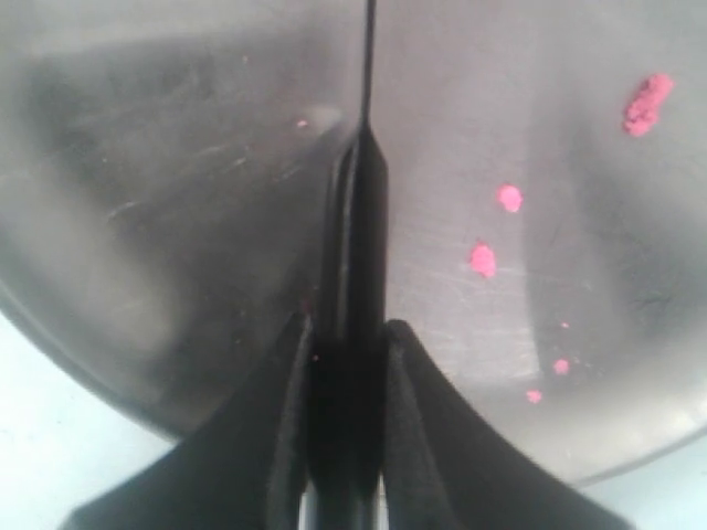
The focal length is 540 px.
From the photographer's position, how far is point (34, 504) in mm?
138

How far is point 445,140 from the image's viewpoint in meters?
0.129

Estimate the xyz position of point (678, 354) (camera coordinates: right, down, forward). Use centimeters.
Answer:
(9.3, 3.2, 15.6)

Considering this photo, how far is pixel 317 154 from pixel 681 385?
124 millimetres

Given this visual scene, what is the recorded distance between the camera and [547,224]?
0.456 ft

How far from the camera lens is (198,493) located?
6.5cm

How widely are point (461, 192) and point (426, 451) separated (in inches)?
2.80

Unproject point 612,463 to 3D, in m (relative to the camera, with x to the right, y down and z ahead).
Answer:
(0.073, 0.063, 0.155)

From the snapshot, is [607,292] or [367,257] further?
[607,292]

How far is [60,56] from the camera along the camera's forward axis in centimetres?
11.0

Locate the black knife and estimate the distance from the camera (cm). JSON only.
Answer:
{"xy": [355, 254], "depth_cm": 11.4}

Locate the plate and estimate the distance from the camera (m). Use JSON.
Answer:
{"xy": [166, 166], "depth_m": 0.119}

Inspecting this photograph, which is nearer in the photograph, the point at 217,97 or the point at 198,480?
the point at 198,480

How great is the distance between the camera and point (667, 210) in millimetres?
145

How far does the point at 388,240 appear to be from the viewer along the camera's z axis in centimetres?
13.0

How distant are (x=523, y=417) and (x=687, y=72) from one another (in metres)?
0.099

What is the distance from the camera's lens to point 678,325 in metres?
0.154

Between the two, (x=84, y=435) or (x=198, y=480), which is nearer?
(x=198, y=480)

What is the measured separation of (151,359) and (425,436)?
2.89 inches
